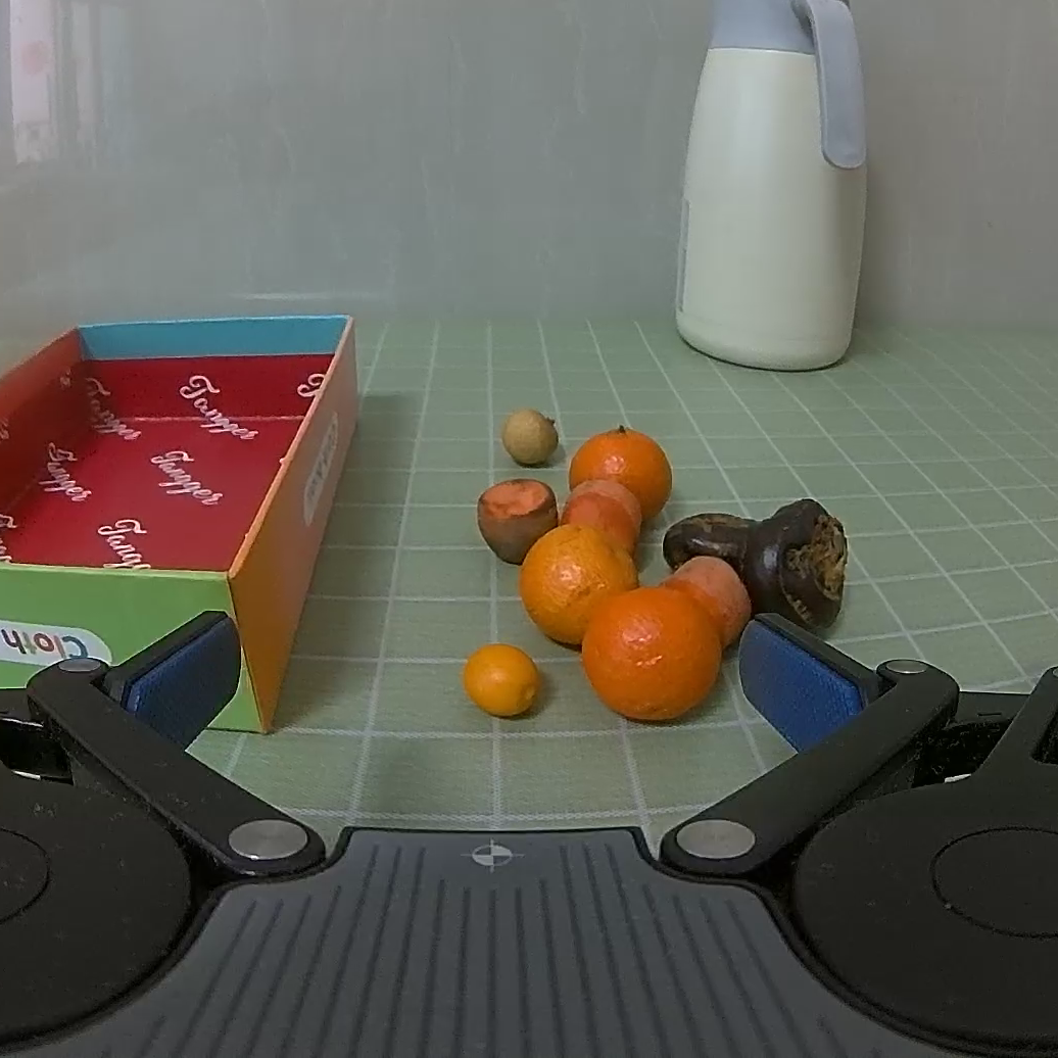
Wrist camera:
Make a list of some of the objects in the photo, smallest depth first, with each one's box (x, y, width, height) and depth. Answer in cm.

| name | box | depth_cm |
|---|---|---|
| orange fruit | [582, 586, 140, 135] | 20.5 |
| orange fruit | [462, 644, 77, 73] | 21.6 |
| orange fruit | [662, 557, 91, 91] | 23.3 |
| brown chestnut | [740, 499, 108, 130] | 23.4 |
| orange fruit | [518, 524, 120, 122] | 23.9 |
| brown chestnut | [662, 513, 92, 59] | 25.6 |
| orange fruit | [561, 479, 80, 76] | 28.6 |
| orange fruit | [569, 426, 103, 94] | 30.8 |

